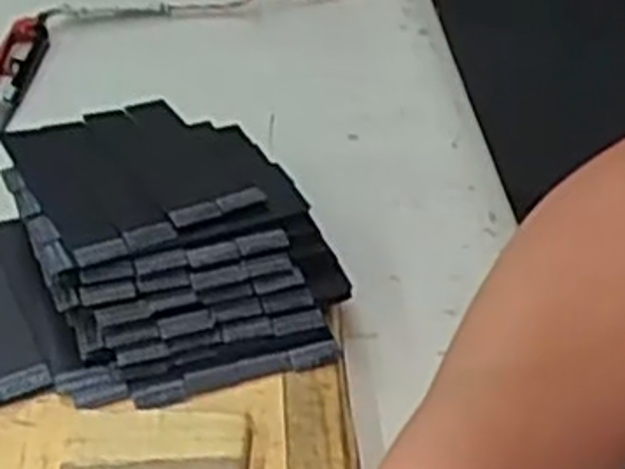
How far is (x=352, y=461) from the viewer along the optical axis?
0.33 metres

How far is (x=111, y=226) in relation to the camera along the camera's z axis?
373 mm

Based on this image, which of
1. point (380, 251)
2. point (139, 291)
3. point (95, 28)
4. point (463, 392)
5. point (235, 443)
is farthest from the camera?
point (95, 28)

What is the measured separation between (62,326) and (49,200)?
0.160ft

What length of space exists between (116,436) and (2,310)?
74 mm

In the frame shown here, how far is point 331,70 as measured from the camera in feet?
1.78

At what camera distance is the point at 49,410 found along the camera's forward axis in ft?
1.15

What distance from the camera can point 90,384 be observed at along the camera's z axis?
0.35 meters

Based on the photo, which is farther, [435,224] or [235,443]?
[435,224]

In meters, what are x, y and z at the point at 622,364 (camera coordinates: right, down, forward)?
(0.091, 0.038, 0.314)

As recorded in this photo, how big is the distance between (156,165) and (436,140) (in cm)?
14.0

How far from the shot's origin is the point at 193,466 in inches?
12.68

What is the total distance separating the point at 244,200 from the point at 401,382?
0.09 m

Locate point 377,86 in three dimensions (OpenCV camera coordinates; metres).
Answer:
(0.032, -0.073, 0.535)

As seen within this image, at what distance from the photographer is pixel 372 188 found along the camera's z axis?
18.20 inches

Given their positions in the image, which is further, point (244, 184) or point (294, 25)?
point (294, 25)

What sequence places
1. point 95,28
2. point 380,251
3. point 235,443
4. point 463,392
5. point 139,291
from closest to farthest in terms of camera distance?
1. point 463,392
2. point 235,443
3. point 139,291
4. point 380,251
5. point 95,28

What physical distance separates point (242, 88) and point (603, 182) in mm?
206

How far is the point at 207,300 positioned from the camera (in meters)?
0.36

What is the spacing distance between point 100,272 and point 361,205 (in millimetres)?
126

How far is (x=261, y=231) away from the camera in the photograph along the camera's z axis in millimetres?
378

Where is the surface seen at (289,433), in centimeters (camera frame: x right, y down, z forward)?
(-0.7, 6.1, 33.9)

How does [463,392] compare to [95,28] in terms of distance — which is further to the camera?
[95,28]
